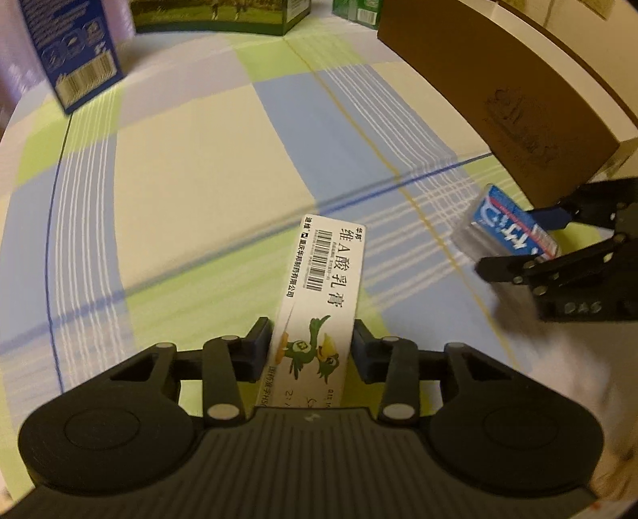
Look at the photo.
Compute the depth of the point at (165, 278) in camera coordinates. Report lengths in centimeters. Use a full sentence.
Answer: The z-distance from the camera to the point at (165, 278) is 16.6 cm.
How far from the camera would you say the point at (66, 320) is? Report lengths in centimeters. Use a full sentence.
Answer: The z-distance from the camera to the point at (66, 320) is 14.3 cm.
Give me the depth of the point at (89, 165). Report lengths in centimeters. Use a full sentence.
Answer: The camera is separated from the point at (89, 165) by 19.5 cm.
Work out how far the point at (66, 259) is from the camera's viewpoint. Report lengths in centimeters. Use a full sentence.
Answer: In camera coordinates, the point at (66, 259) has a depth of 16.0 cm.
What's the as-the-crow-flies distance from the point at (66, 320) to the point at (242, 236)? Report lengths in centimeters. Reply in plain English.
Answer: Straight-line distance, the point at (66, 320) to the point at (242, 236): 13.6 cm.
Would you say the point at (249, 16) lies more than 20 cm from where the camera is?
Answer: yes
